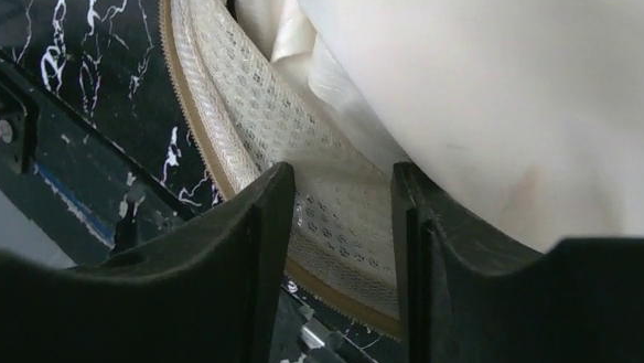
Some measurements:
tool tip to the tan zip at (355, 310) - 1.6 in
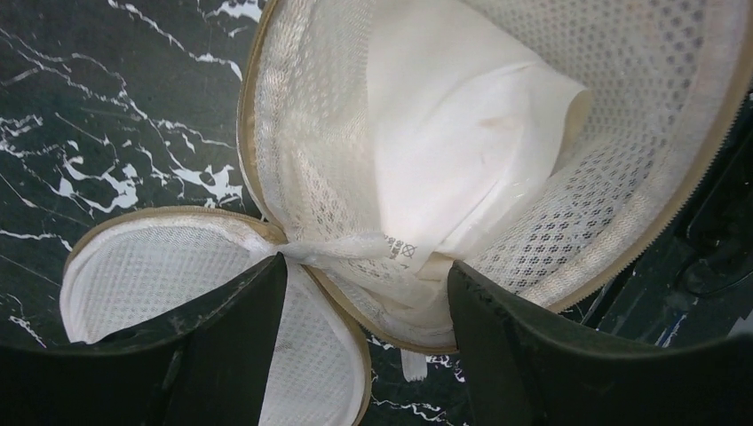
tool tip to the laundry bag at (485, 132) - 3.1 in
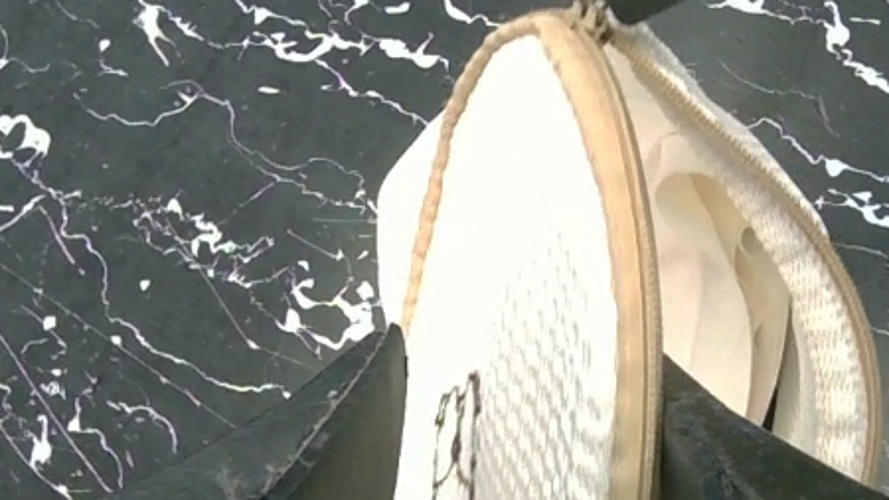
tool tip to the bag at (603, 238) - 1.6 in
